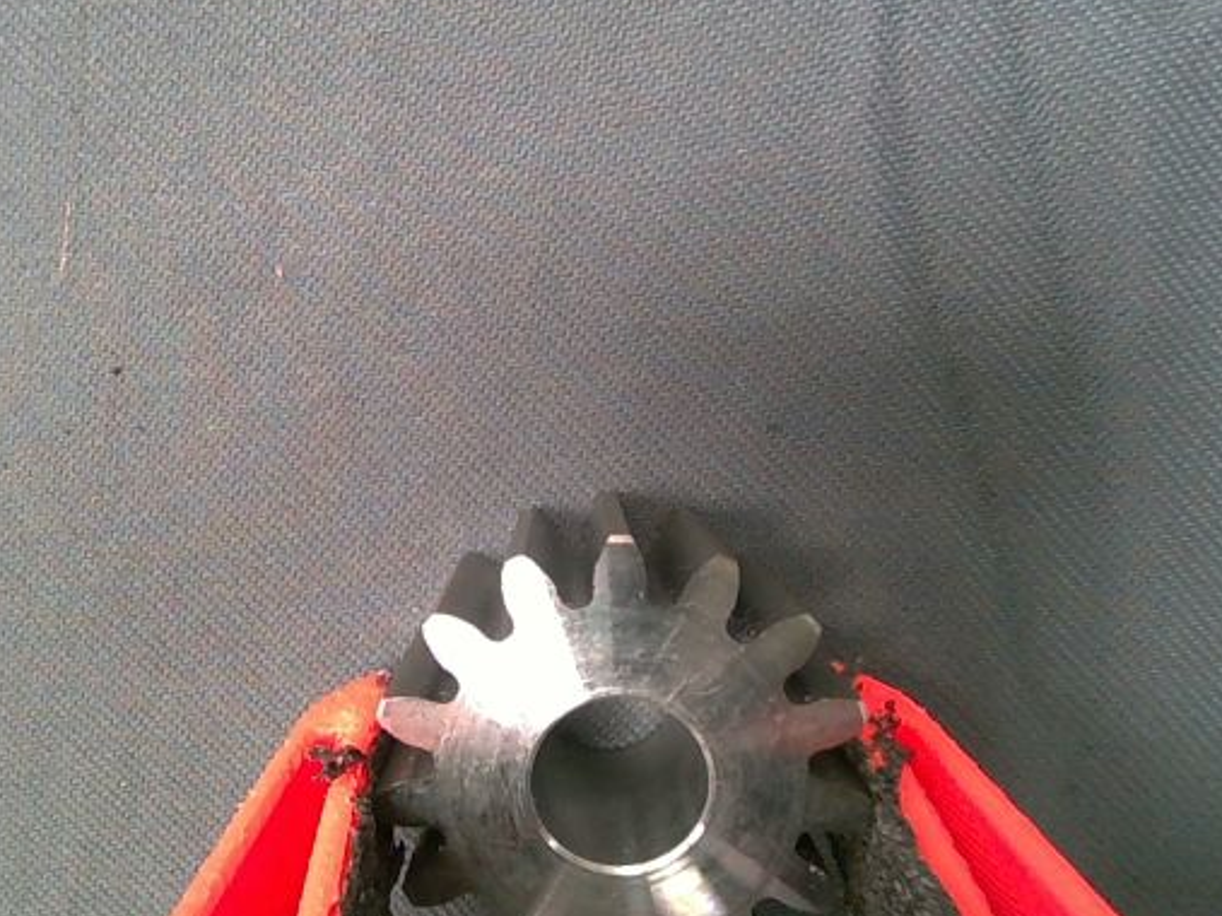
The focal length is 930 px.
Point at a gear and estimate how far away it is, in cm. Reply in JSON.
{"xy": [615, 782], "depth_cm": 8.8}
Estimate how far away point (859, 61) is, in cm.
9.4
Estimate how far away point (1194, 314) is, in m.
0.095
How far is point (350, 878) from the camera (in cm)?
7.0
